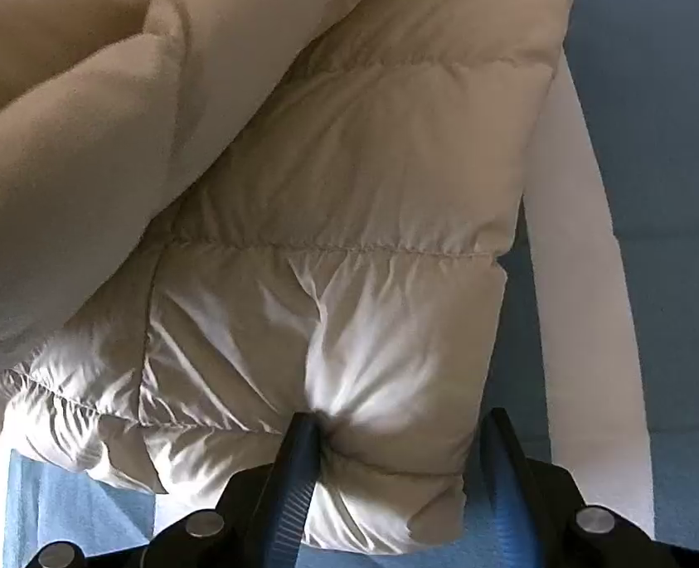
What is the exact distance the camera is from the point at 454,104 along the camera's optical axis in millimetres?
103

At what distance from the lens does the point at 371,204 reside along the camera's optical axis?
105 mm

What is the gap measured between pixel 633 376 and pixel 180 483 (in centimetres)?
11.9

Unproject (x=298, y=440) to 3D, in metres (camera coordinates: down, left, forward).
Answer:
(0.032, 0.011, 0.101)

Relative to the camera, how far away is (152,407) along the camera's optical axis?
12.2 centimetres

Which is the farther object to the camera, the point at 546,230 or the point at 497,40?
the point at 546,230

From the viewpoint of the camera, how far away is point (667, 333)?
11.5 centimetres

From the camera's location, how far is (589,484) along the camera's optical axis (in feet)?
0.35

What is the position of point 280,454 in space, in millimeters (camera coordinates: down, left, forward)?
(33, 14, 97)

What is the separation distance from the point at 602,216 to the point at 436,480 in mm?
90

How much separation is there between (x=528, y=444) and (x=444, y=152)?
7.3 centimetres

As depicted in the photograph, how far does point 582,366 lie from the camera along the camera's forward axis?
0.12 metres

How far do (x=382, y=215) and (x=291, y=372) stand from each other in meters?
0.04

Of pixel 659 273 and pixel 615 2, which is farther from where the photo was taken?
pixel 615 2

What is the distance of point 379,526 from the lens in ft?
0.33

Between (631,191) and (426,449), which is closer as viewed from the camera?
(426,449)

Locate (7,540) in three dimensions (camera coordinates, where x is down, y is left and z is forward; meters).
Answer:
(0.107, 0.153, 0.167)

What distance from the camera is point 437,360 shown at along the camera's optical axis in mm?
95

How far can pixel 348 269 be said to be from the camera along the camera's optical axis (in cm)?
10.5

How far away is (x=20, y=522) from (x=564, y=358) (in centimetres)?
21.7

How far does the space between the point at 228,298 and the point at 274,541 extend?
0.183 feet
